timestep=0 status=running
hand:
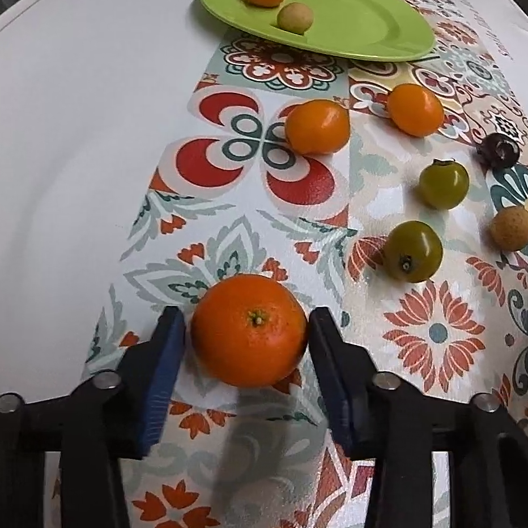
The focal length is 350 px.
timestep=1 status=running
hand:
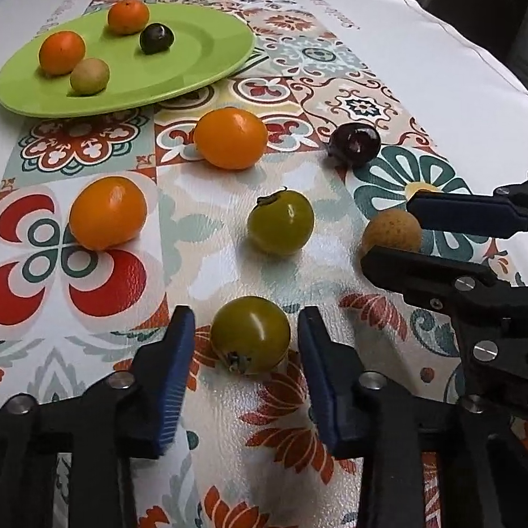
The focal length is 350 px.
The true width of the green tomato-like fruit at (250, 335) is 2.7 cm.
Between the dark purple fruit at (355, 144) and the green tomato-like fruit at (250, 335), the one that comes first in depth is the green tomato-like fruit.
